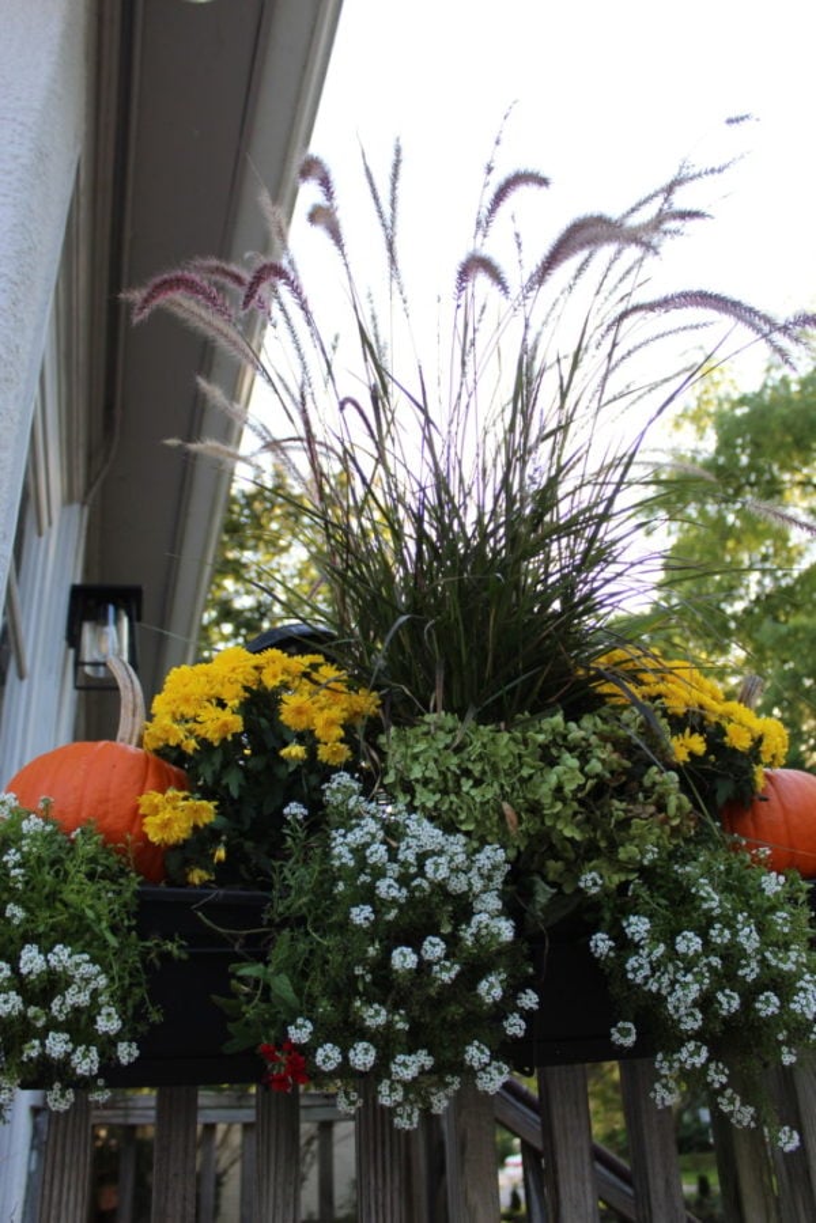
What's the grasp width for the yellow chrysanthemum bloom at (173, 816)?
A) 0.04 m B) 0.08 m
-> B)
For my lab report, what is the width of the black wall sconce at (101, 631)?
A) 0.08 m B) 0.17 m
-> B)
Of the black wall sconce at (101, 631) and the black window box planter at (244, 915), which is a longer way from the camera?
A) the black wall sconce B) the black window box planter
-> A)
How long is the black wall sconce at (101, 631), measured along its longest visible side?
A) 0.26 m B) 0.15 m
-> A)
